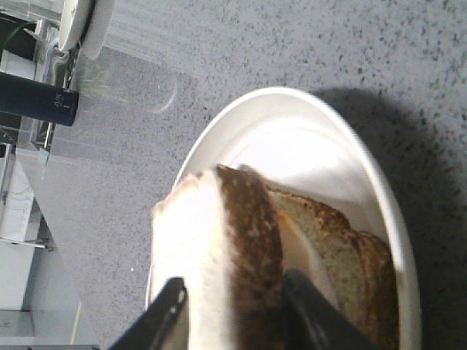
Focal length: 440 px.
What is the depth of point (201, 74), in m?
0.348
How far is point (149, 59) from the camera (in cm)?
47.7
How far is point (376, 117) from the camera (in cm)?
18.1
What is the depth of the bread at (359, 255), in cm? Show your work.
True size ~ 2.1 cm
Endpoints: (329, 274), (382, 241)
Size in pixels = sqrt((382 - 329)**2 + (274 - 241)**2) = 62 px
Depth = focal length * true size / size in pixels = 440 * 2.1 / 62 = 14.9 cm
